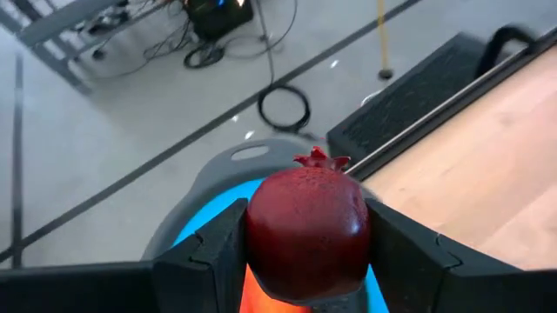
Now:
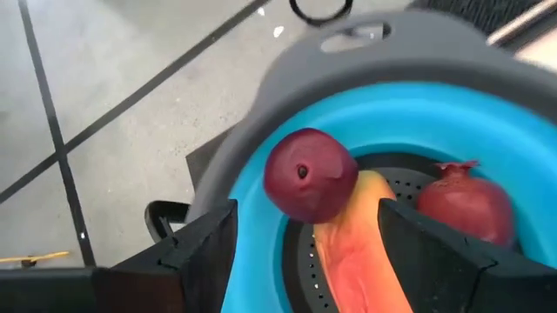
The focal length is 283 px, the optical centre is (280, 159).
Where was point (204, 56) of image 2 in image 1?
[181, 154]
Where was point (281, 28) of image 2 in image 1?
[252, 132]
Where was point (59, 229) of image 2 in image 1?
out of view
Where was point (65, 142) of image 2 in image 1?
[25, 236]
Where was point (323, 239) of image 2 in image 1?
hidden
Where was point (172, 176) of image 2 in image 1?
hidden
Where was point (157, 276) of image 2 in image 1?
on the gripper
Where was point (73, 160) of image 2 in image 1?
[27, 256]
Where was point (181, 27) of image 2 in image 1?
[162, 130]
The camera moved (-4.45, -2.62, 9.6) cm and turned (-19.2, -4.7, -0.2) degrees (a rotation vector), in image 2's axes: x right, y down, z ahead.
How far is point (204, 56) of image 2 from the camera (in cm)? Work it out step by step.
In image 1: (181, 154)
Lens distortion: small
With the camera's turn undone = (181, 154) rotated by (19.2, 4.7, 0.2) degrees = (201, 56)
Parallax in x = 201 - 204 = -3 px, too small to triangulate
Depth ≈ 152.6 cm
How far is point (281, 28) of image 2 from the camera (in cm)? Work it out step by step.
In image 1: (252, 132)
Lens distortion: small
With the camera's turn undone = (252, 132) rotated by (19.2, 4.7, 0.2) degrees = (274, 29)
Parallax in x = 274 - 281 = -7 px, too small to triangulate
Depth ≈ 141.9 cm
